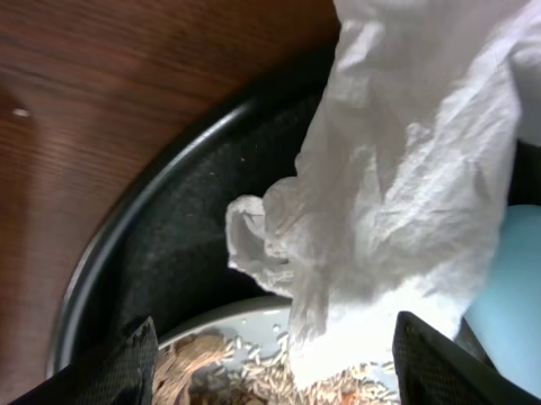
<question>What is the depth value of pixel (87, 252)? Use a full sentence.</question>
<answer>Pixel (87, 252) has a depth from the camera of 13.5 centimeters.</answer>
<question>Work out how far pixel (379, 303) is from the camera's viewpoint. Use a full sentence.</question>
<answer>Measured from the camera, pixel (379, 303) is 10.1 centimeters away.</answer>
<question>What's the z-distance of pixel (253, 64) from the camera? Use a full sentence.</question>
<answer>The camera sees pixel (253, 64) at a depth of 13.4 centimeters.</answer>
<question>Which is nearer to the camera, would you say: pixel (54, 177) or pixel (356, 216)? Use a full sentence.</question>
<answer>The nearer to the camera, of pixel (54, 177) and pixel (356, 216), is pixel (356, 216).</answer>
<question>How far into the scene is pixel (529, 269), counting from the camera? Use a full sentence.</question>
<answer>Along the camera's viewing axis, pixel (529, 269) is 12.1 centimeters out.</answer>
<question>Could you work out the distance between pixel (473, 263) and pixel (54, 177)? Use a full sentence.</question>
<answer>The distance of pixel (473, 263) from pixel (54, 177) is about 15.0 centimeters.</answer>
<question>depth from camera for pixel (473, 263)
Use a full sentence.</question>
<answer>Measured from the camera, pixel (473, 263) is 10.8 centimeters away.</answer>
